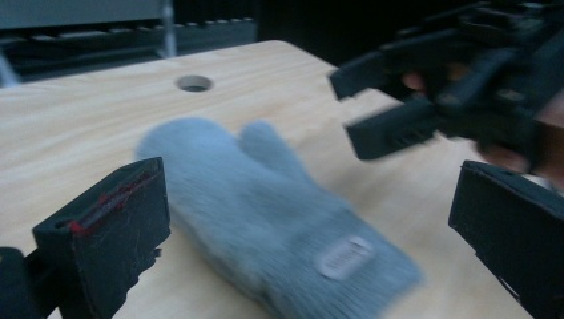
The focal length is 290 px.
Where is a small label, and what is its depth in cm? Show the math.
Location: (349, 254)
Edges: (334, 245), (355, 271)
Size in pixels = √((355 − 334)² + (271 − 245)²) = 33 px
Actual size ≈ 1.8 cm
Distance = focal length × actual size / size in pixels = 290 × 1.8 / 33 = 15.8 cm
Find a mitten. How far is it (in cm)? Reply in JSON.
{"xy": [278, 234], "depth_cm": 17.4}
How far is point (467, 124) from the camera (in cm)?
12.6
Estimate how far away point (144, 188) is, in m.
0.07
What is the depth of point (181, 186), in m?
0.18
